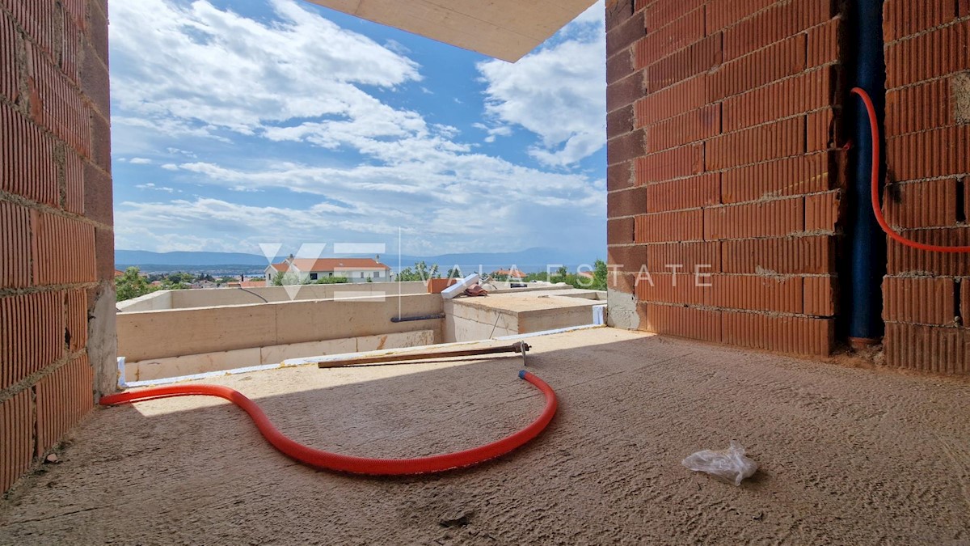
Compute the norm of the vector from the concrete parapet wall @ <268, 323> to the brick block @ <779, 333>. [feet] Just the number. 14.7
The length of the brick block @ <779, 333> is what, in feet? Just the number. 1.6
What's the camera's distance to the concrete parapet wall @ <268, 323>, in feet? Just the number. 16.4
